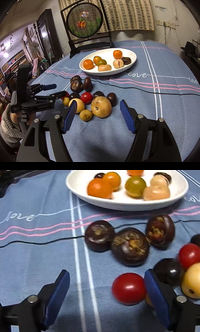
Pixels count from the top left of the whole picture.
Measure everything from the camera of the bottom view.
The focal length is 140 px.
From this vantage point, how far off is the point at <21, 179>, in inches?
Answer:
15.2 inches.
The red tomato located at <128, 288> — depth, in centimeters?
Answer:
11.5 centimeters.
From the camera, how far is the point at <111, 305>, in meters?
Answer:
0.129 meters.
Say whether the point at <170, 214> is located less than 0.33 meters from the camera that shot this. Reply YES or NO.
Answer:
YES.
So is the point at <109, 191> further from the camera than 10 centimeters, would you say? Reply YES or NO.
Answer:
YES.
